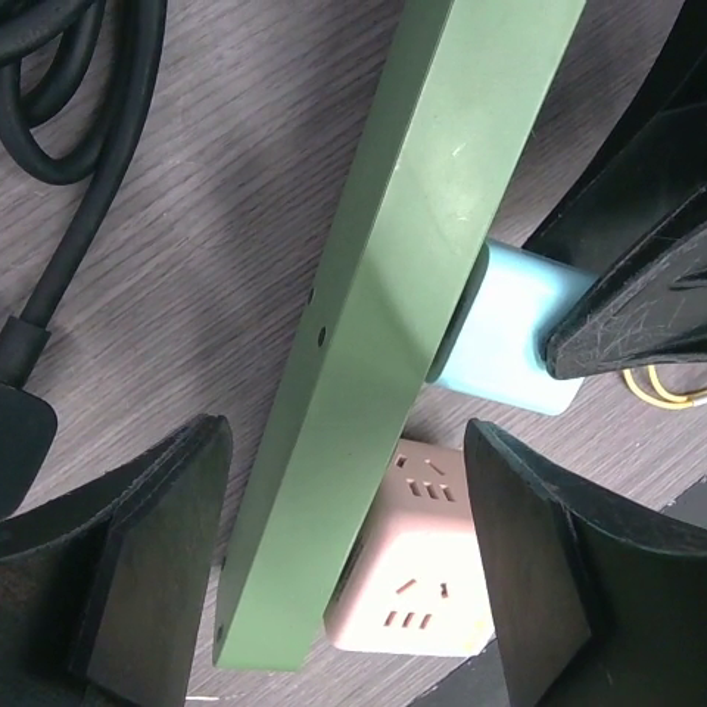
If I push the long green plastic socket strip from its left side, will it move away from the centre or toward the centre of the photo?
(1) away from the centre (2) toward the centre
(1) away from the centre
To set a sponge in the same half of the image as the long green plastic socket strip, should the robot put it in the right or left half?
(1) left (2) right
(2) right
